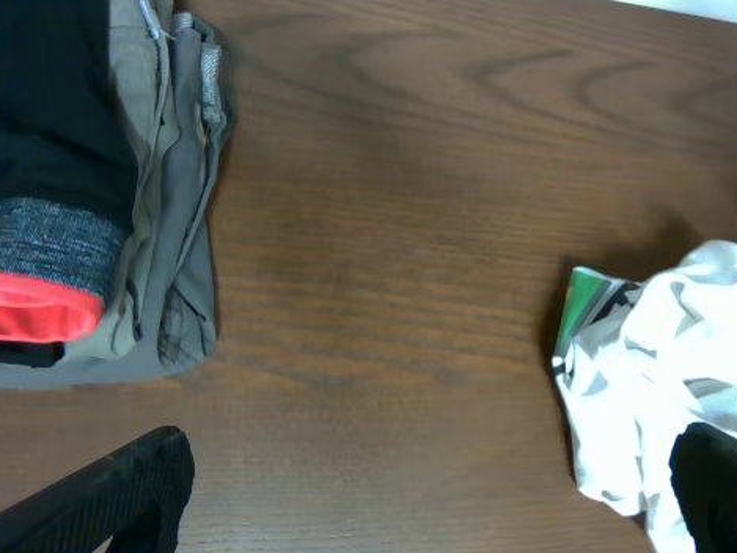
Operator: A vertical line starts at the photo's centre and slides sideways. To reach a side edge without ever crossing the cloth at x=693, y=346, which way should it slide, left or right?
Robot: left
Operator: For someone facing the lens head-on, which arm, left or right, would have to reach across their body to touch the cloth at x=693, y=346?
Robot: right
